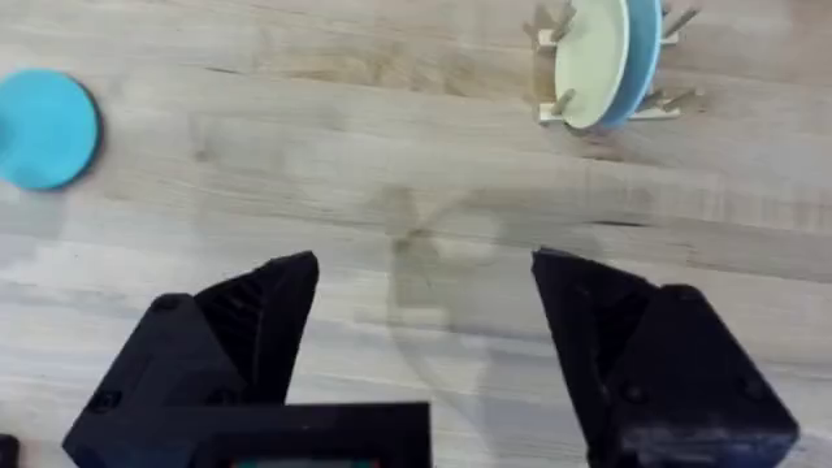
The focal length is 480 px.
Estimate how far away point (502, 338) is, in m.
0.454
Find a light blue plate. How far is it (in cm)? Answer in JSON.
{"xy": [47, 109], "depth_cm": 45.7}
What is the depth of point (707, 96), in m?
0.448
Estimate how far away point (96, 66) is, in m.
0.461
